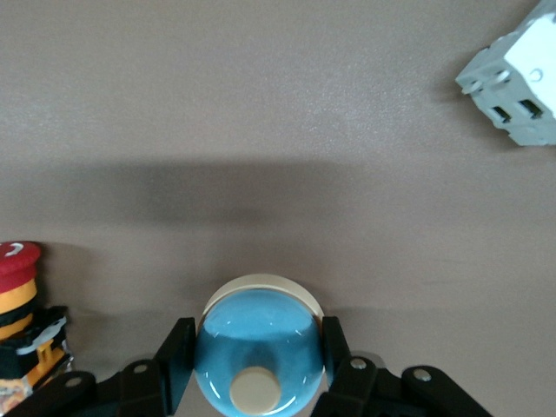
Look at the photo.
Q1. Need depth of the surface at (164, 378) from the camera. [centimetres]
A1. About 11.7cm from the camera.

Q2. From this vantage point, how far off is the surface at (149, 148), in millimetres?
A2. I'd say 152mm.

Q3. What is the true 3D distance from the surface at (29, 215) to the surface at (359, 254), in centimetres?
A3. Roughly 15.8cm in a straight line.

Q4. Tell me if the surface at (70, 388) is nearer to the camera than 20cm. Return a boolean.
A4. True

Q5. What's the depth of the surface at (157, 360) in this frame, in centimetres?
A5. Around 11.9cm.

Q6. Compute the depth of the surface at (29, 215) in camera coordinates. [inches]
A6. The surface at (29, 215) sits about 6.3in away.

